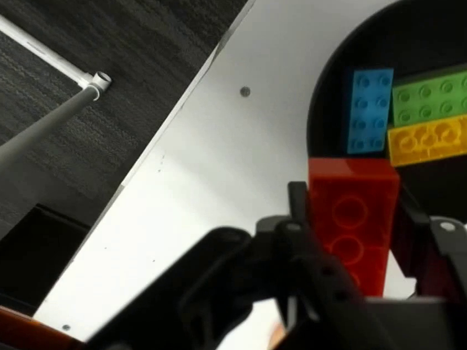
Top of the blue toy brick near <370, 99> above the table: 6 centimetres
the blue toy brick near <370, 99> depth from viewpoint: 27 centimetres
